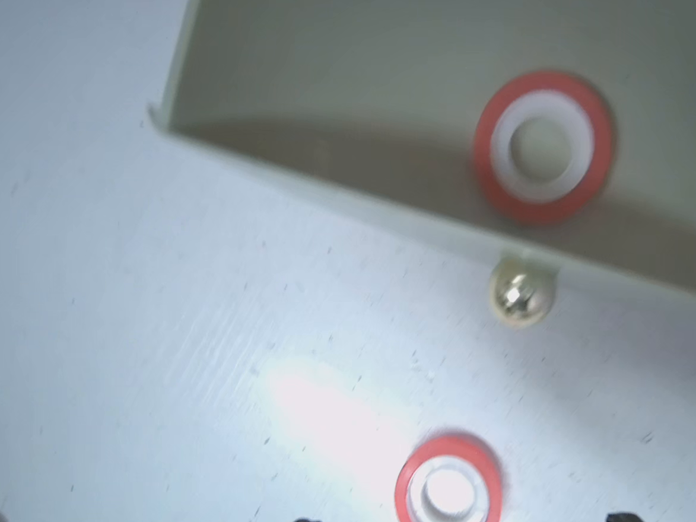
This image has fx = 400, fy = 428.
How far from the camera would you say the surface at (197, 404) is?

22.4 cm

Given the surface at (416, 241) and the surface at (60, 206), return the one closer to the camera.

the surface at (416, 241)

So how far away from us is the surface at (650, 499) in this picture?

15.0 cm

